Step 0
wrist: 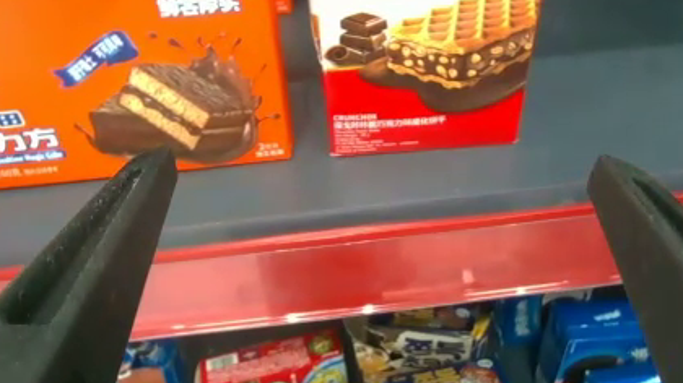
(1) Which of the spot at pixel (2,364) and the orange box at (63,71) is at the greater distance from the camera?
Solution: The orange box at (63,71).
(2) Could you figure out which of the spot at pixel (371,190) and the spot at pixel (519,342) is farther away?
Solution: The spot at pixel (519,342).
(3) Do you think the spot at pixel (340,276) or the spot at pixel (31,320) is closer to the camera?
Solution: The spot at pixel (31,320).
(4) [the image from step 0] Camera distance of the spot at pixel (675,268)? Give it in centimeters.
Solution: 9.3 centimetres.
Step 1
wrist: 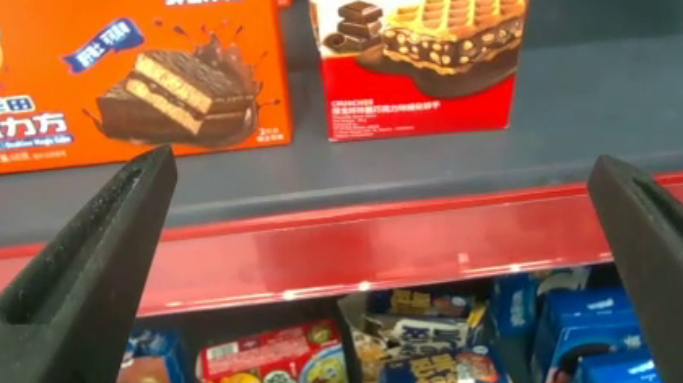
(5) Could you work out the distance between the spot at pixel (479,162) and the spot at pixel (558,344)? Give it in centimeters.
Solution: 35.3 centimetres.
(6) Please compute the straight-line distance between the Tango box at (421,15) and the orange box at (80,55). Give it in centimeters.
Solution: 16.1 centimetres.
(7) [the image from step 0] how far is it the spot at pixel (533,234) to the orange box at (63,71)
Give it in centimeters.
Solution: 22.7 centimetres.
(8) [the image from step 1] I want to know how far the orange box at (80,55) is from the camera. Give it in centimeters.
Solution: 25.0 centimetres.
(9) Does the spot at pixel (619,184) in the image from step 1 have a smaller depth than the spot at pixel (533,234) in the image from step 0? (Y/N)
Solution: Y.
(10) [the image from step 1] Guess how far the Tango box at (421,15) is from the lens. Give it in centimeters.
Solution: 24.7 centimetres.
